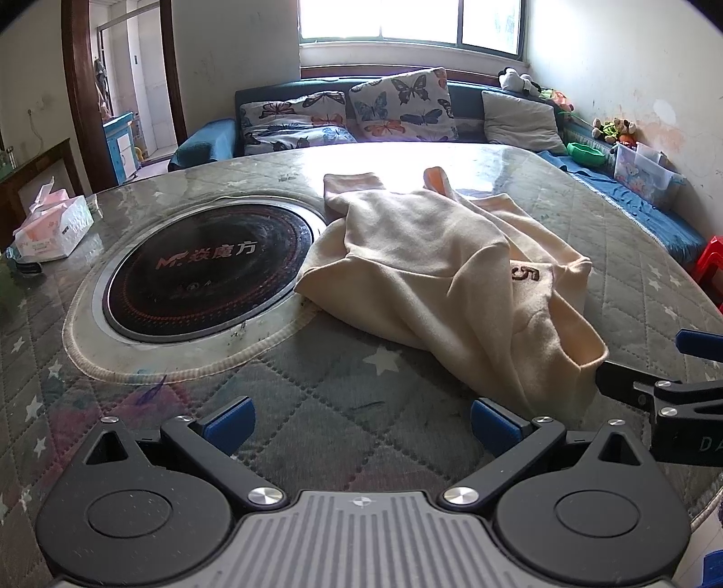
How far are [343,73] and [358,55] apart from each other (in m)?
0.400

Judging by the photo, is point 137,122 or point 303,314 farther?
point 137,122

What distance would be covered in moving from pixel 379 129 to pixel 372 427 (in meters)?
1.944

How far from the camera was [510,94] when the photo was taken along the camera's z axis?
69.57 inches

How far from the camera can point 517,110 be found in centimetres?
174.9

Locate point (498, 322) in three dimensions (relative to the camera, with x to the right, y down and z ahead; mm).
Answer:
(73, 3, 171)

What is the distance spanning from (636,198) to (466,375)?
1.952m

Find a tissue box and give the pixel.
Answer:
(50, 226)

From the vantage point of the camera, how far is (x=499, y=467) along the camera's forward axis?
2.74 inches

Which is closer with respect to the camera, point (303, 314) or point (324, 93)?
point (303, 314)

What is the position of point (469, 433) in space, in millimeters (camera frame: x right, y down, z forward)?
(60, 65, 174)

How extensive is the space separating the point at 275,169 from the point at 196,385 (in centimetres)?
41.7

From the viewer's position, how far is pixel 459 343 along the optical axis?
19.2cm

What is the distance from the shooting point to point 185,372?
209 mm

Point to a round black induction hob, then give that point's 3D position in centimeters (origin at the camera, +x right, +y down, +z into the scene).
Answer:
(204, 272), at (-15.7, -4.5, 30.1)

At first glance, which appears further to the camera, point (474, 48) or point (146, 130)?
point (146, 130)

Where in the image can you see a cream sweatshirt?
(443, 272)

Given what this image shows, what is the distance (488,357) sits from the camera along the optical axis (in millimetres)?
179

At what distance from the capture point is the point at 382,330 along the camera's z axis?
0.222m

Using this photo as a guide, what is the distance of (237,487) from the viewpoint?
0.063m

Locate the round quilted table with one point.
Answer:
[316, 398]
